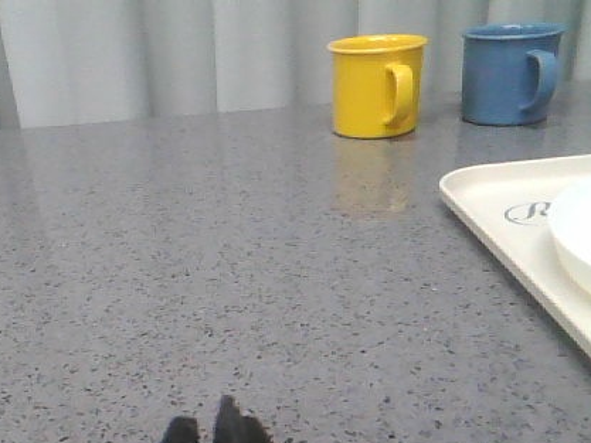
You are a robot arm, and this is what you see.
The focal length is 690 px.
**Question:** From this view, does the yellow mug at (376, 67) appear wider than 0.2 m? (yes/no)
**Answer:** No

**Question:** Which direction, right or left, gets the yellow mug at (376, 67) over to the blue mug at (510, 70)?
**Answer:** Right

